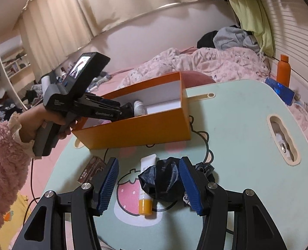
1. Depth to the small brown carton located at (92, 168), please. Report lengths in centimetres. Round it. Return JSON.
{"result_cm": 18}
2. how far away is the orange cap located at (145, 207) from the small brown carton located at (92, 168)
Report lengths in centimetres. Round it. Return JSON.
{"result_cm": 10}
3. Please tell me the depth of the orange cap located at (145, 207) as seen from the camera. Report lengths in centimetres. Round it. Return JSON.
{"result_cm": 14}
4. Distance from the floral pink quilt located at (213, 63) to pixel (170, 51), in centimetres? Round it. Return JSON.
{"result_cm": 50}
